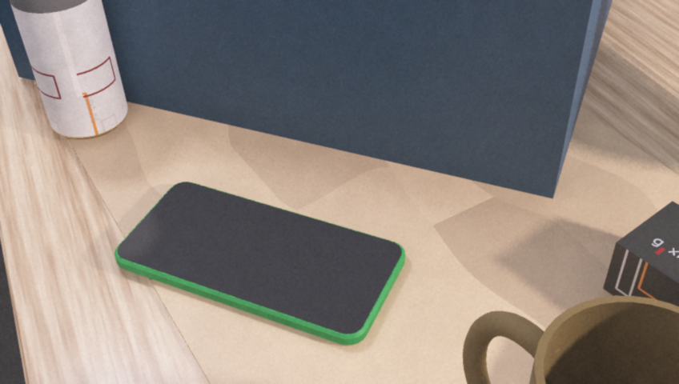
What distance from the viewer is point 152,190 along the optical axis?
50.5cm

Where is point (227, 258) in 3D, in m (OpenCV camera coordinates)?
(-0.063, 0.037, 0.448)

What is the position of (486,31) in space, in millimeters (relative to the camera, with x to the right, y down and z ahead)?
(79, -87, 434)

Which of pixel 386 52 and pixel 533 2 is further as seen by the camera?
pixel 386 52

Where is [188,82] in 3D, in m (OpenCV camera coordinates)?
(-0.102, -0.074, 0.543)

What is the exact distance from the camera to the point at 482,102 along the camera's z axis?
46.4cm

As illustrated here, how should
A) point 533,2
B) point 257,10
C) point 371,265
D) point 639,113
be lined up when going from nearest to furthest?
point 533,2, point 371,265, point 257,10, point 639,113

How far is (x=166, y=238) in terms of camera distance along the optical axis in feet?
1.513

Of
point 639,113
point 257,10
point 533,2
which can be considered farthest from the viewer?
point 639,113

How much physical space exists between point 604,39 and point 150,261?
1.288 ft

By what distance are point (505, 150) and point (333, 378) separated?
0.577 feet

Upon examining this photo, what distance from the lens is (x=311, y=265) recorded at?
443 millimetres

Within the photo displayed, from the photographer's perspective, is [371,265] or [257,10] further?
[257,10]

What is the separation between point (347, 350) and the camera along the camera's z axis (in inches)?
16.10

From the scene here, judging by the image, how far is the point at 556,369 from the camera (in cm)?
30.7

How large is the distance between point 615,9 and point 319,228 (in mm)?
355

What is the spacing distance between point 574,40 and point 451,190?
123 mm

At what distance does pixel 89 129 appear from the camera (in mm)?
538

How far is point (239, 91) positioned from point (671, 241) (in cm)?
28.0

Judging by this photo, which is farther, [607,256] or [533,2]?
[607,256]

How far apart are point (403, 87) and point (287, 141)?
0.324ft

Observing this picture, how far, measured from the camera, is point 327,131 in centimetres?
52.4

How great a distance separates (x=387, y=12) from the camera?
17.72 inches
